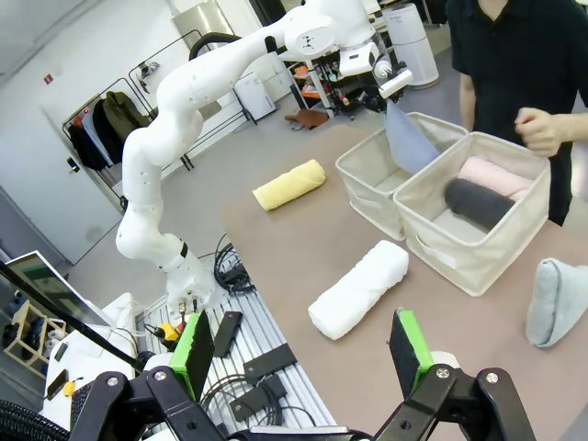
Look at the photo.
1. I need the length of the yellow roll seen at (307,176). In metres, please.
0.214
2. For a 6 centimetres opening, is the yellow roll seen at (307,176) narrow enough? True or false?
false
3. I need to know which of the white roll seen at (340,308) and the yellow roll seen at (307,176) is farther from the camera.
yellow roll
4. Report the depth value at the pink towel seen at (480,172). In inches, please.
25.9
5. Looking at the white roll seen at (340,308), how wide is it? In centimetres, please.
7.8
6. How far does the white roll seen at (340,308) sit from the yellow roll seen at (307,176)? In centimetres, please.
48.0
